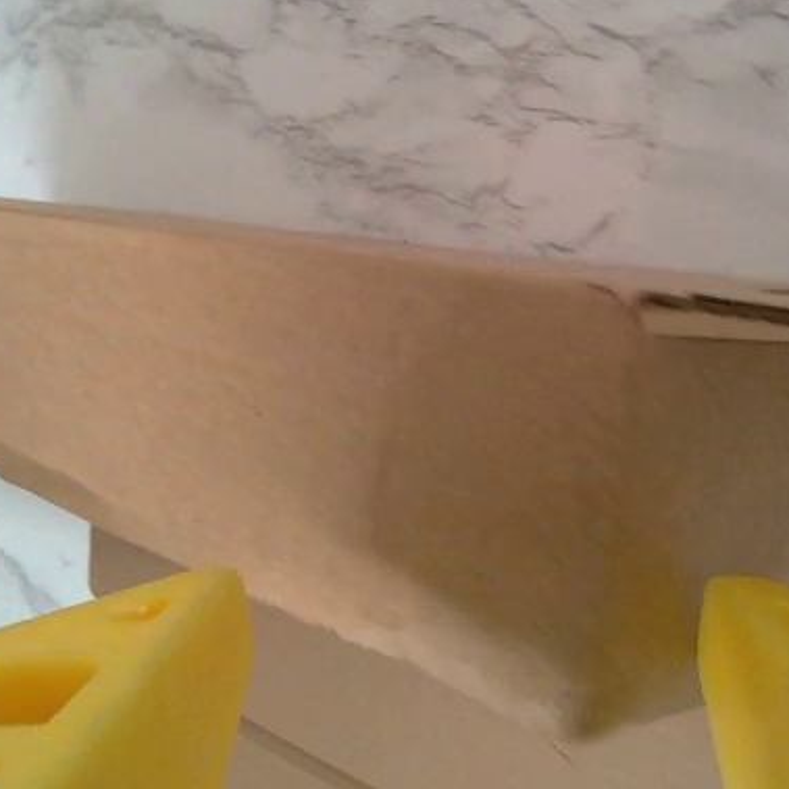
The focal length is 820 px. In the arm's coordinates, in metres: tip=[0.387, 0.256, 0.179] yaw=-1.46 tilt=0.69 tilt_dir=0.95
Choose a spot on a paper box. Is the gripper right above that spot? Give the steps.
Paper box: pixel (388, 436)
Spot straight below the gripper: (475, 612)
Gap right in the image ≈ -0.012 m
Gap up in the image ≈ 0.019 m
Image right, in the arm's axes = (cos(yaw), sin(yaw)) = (cos(-1.46), sin(-1.46)) = (0.111, -0.994)
Image up, in the arm's axes = (-sin(yaw), cos(yaw)) = (0.994, 0.111)
Move = gap right × image right + gap up × image up = -0.012 × (0.111, -0.994) + 0.019 × (0.994, 0.111) = (0.018, 0.014) m
Goal = tip + move = (0.387, 0.256) + (0.018, 0.014) = (0.405, 0.270) m
Length of the move = √(0.018² + 0.014²) = 0.023 m
Lined up (within 0.02 m)? 0.023 ≥ 0.02, so no
